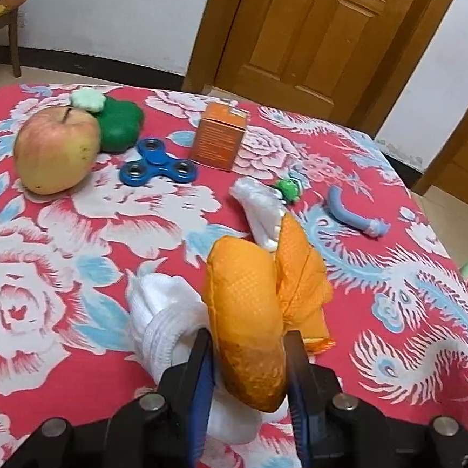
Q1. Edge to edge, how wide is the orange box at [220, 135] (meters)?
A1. Probably around 0.043 m.

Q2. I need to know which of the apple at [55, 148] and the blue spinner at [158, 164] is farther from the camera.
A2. It would be the blue spinner.

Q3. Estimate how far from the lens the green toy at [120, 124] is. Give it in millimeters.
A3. Its depth is about 281 mm.

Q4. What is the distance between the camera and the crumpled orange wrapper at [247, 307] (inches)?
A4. Its depth is about 3.8 in.

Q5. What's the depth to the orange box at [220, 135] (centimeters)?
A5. I'd say 29.0 cm.

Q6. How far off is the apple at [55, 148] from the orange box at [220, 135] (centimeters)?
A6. About 14.8 cm apart.

